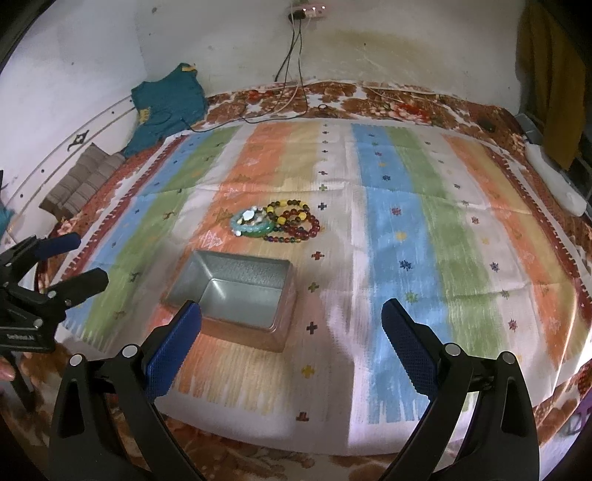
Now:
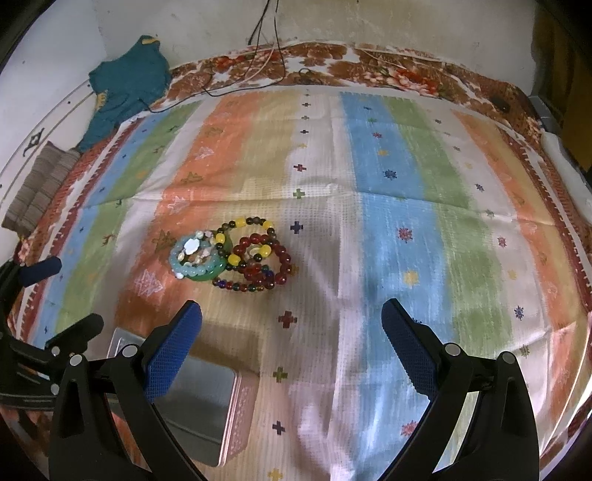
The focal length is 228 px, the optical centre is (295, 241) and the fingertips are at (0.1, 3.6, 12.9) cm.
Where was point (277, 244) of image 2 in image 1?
[309, 214]
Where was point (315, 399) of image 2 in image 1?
[339, 302]
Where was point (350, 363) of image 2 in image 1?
[362, 281]
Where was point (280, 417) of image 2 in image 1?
[313, 314]
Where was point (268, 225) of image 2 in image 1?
[303, 203]
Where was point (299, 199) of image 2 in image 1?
[323, 191]
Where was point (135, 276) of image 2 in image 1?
[199, 234]
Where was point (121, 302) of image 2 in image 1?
[185, 251]
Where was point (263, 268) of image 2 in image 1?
[299, 229]
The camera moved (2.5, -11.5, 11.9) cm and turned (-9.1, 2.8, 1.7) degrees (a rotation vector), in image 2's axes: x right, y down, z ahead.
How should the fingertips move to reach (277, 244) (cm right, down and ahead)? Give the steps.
In image 1: (309, 214)
Lens distortion: small
Without the rotation = (309, 214) rotated by (9.1, -2.8, -1.7) degrees = (297, 176)
Shift in y = 176 − 244 = -68 px
Pixels from centre = 176 − 241 = -65 px
Depth = (focal length × move down − pixels from centre × move ahead) / shift = (228 × (-11.5) − (-65) × 11.9) / (-68) = (-2622 − (-773.5)) / (-68) = -1848.5 / (-68) = 27.2 cm
Right of the camera = (x − centre x) × depth / focal length = (277 − 295) × 27.2 / 228 = -2.1 cm
Down from the camera = (y − centre y) × depth / focal length = (244 − 241) × 27.2 / 228 = 0.4 cm
From the fingertips = (right, down, depth) − fingertips = (-2.1, 0.4, 27.2) − (0.1, 3.6, 12.9) = (-2.2, -3.2, 14.3) cm
Would the fingertips close on that exact spot? no
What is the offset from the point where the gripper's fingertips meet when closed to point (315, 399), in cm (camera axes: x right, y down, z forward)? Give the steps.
In image 1: (339, 302)
Lens distortion: too large to triangulate
Depth ≈ 17.3 cm
Right of the camera ≈ 1.8 cm
Down from the camera ≈ 14.6 cm
From the fingertips = (right, down, depth) − fingertips = (1.8, 14.6, 17.3) − (0.1, 3.6, 12.9) = (1.7, 11.0, 4.4) cm
Would the fingertips close on that exact spot? no
